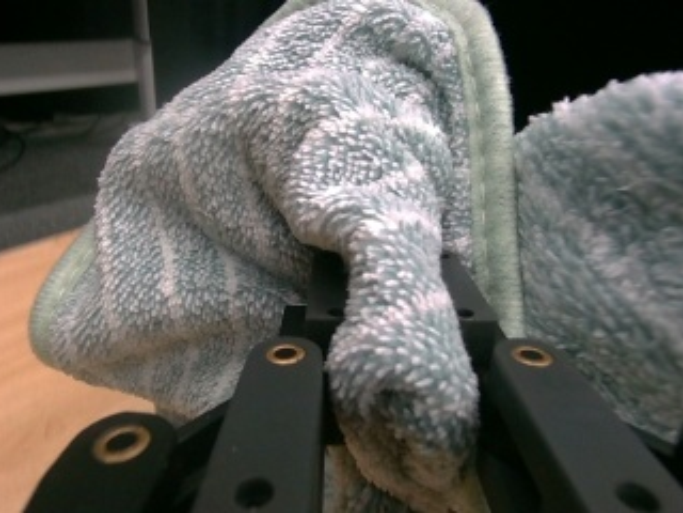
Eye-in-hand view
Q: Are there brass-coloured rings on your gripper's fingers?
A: Yes, there are.
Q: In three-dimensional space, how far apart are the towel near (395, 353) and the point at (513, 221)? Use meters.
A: 0.060 m
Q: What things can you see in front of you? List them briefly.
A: Fluffy cloth, black gripper fingers, wooden surface, pale furniture in the background
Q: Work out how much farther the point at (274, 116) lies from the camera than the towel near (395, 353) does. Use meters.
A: 0.022 m
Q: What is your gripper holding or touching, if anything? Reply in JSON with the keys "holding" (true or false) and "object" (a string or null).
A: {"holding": true, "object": "fluffy grey-green cloth"}
